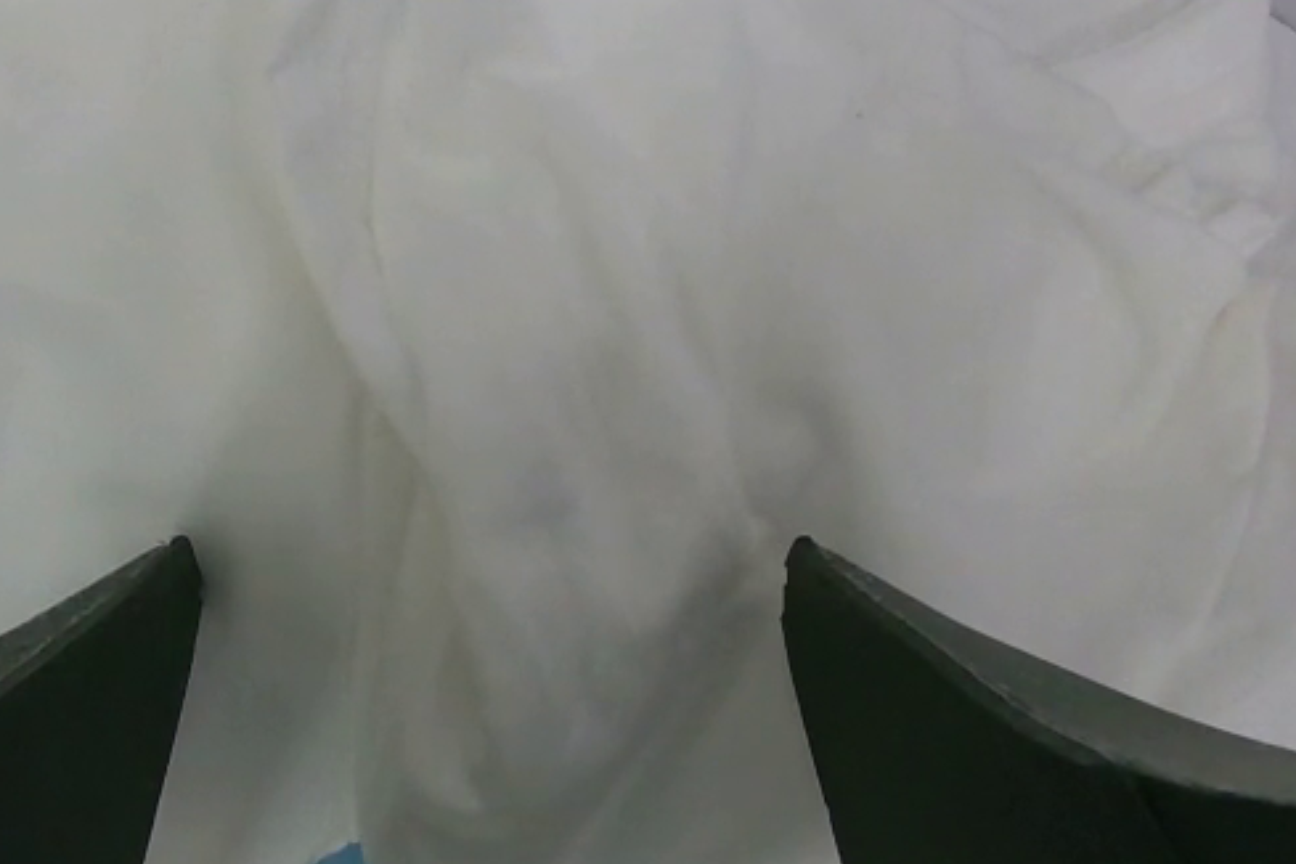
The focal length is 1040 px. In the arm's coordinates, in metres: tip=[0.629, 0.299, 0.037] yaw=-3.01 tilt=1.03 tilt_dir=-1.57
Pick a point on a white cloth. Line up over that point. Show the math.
White cloth: at (534, 322)
Where the gripper would land: (487, 573)
Gap right in the picture: about 0.008 m
Gap up in the picture: about 0.037 m
Picture right, in the arm's axes = (cos(yaw), sin(yaw)) = (cos(-3.01), sin(-3.01)) = (-0.991, -0.131)
Picture up, in the arm's axes = (-sin(yaw), cos(yaw)) = (0.131, -0.991)
Move = gap right * picture right + gap up * picture up = 0.008 * (-0.991, -0.131) + 0.037 * (0.131, -0.991) = (-0.003, -0.038) m
Target = tip + move = (0.629, 0.299) + (-0.003, -0.038) = (0.626, 0.261) m
Length of the move = sqrt((-0.003)^2 + (-0.038)^2) = 0.038 m
Lined up before moving (within 0.02 m)? 0.038 >= 0.02, so no
